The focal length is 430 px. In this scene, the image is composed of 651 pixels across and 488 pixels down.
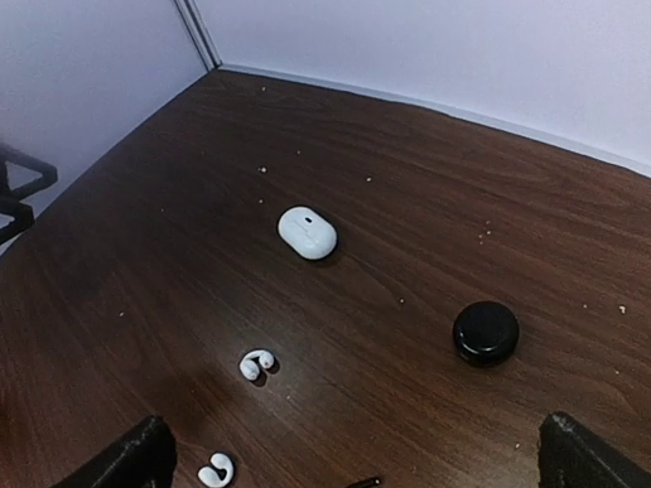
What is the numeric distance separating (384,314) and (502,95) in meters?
0.288

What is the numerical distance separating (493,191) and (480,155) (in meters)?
0.055

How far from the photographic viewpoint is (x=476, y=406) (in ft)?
0.895

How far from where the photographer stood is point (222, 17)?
69.3 centimetres

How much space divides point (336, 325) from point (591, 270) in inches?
8.59

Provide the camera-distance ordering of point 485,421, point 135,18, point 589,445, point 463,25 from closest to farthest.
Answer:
point 589,445 < point 485,421 < point 463,25 < point 135,18

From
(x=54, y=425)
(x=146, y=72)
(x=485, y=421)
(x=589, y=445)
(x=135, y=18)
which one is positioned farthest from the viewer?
(x=146, y=72)

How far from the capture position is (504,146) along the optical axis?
422 mm

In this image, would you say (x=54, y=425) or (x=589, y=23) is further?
(x=54, y=425)

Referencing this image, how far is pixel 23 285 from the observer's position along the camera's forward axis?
51.7 cm

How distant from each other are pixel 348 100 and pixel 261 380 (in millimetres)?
387

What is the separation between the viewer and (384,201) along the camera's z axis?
0.421 m

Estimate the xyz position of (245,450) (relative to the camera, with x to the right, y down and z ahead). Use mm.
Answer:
(-62, 158, 299)

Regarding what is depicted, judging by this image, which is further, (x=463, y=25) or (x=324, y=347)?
(x=463, y=25)

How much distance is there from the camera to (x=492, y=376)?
0.283 metres

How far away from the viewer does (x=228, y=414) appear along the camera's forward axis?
32.2cm

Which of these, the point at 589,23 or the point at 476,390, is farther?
the point at 589,23

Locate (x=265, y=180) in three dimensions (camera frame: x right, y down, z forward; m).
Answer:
(-0.070, -0.073, 0.496)

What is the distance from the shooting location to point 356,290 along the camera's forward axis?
0.365 meters

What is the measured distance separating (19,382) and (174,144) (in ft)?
1.337

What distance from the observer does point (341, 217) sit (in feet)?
1.389

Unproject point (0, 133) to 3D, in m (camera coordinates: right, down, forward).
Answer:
(-0.563, -0.179, 0.574)

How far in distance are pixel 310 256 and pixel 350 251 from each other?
0.120ft
